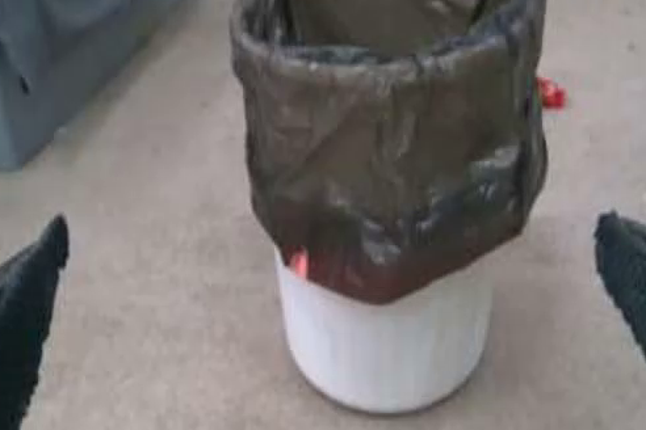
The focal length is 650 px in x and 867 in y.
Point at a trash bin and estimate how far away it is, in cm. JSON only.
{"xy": [399, 185], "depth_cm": 45.9}
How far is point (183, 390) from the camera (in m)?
0.605
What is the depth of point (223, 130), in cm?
108.9
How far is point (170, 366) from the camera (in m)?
0.630
